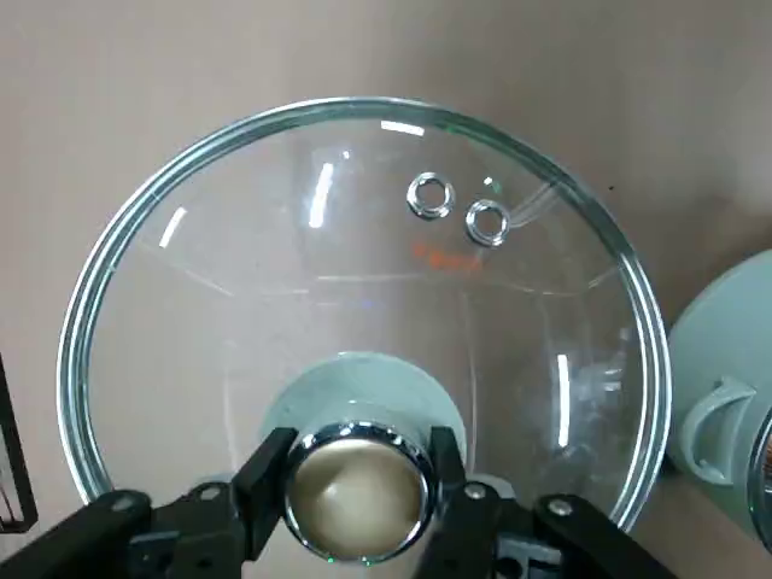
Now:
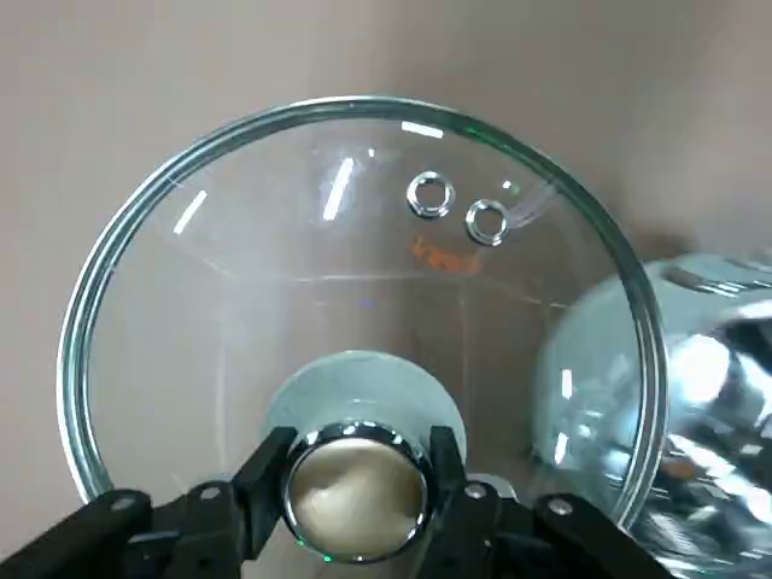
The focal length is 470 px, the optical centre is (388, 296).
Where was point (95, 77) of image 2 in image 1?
[197, 116]
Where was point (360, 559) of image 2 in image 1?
moved
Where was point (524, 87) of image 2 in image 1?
[636, 76]
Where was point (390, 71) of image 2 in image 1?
[493, 76]
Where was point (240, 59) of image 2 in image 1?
[339, 81]
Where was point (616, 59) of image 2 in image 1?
[740, 32]
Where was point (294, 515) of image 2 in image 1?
moved
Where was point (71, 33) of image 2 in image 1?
[173, 75]
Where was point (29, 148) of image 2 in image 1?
hidden
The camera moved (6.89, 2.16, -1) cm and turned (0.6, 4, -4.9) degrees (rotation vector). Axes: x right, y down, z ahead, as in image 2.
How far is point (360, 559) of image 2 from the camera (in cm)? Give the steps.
Match in image 1: it moved, so can't triangulate
Estimated depth: about 12.3 cm
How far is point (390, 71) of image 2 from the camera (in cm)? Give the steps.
Match in image 1: (493, 76)
Lens distortion: small
Without the rotation = (493, 76) rotated by (-0.6, -4, 4.9) degrees = (476, 93)
Parallax in x = 476 - 390 = 86 px
Pixels from centre = 476 - 388 = 88 px
Depth = (focal length * move right - pixels from centre * move ahead) / parallax = (470 * 6.89 - 88 * (-1)) / 86 = (3238.3 - (-88)) / 86 = 3326.3 / 86 = 38.7 cm
